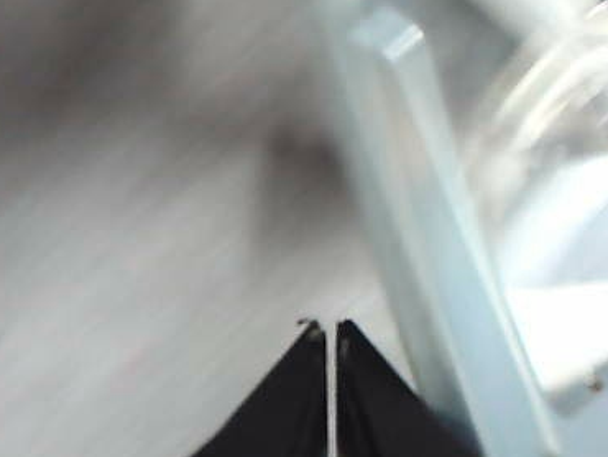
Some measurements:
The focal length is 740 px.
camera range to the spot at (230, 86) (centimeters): 20.8
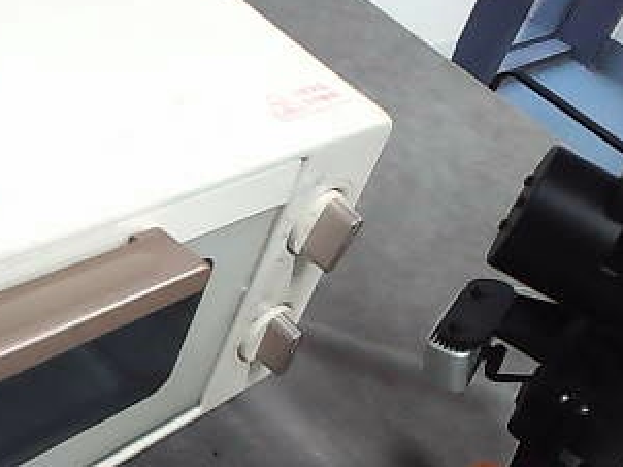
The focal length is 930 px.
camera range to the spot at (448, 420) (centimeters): 59.8
